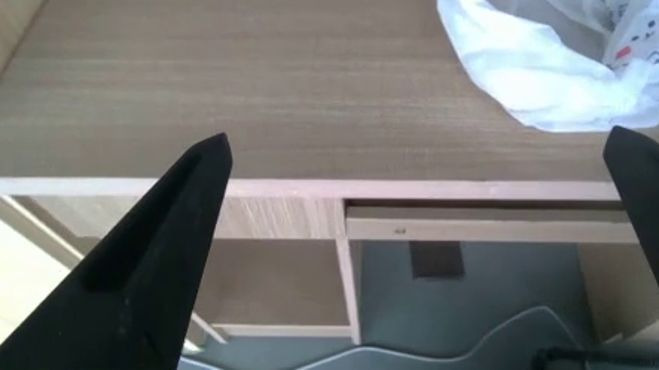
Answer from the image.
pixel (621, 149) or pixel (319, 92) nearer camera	Pixel (621, 149)
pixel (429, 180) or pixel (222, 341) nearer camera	Pixel (429, 180)
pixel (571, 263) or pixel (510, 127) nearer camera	Pixel (510, 127)
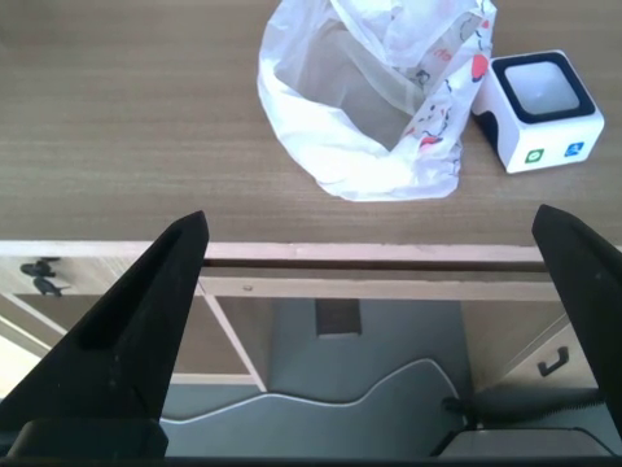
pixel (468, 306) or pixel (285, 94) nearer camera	Pixel (285, 94)
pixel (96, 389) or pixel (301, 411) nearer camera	Pixel (96, 389)
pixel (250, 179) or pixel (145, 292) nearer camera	Pixel (145, 292)
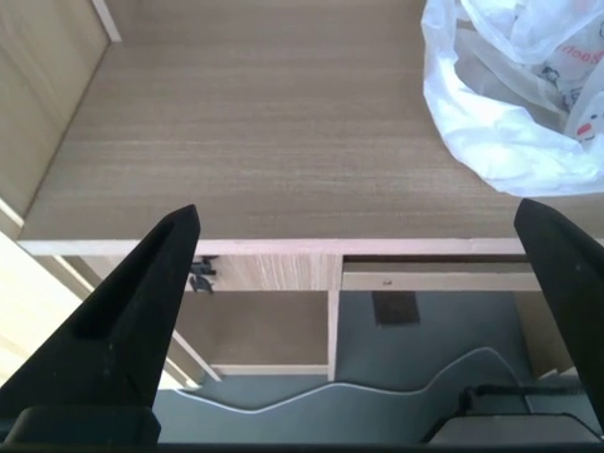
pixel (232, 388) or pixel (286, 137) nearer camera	Pixel (286, 137)
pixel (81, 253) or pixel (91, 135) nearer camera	Pixel (81, 253)
